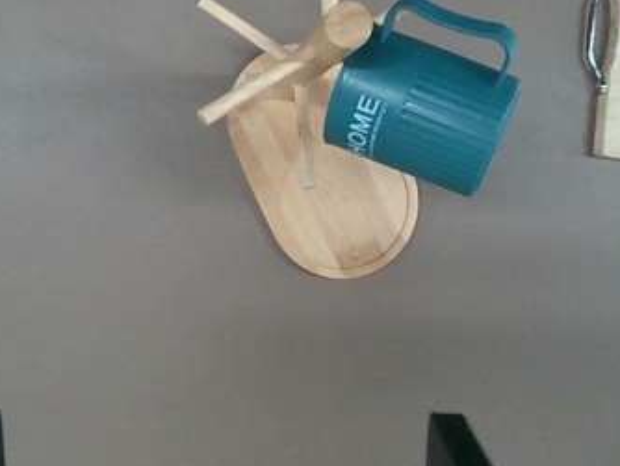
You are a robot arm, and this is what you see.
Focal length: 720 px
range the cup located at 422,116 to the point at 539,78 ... 322 mm
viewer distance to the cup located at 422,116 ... 409 mm
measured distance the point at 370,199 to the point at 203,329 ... 191 mm
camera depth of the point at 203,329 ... 653 mm
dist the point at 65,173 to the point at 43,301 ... 115 mm
